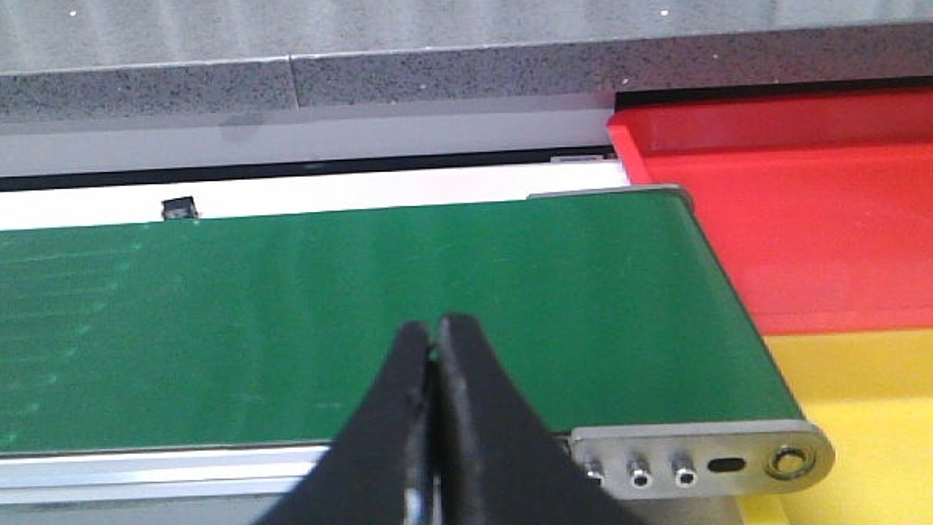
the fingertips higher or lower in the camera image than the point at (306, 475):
Higher.
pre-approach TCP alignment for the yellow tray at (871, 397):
Right: 7.2 inches; down: 5.4 inches.
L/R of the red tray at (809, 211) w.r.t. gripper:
Right.
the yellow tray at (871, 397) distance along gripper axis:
7.0 inches.
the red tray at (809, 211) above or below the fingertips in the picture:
Above.
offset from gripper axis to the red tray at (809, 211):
Right: 8.9 inches; down: 4.7 inches.
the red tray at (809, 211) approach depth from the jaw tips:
13.2 inches.
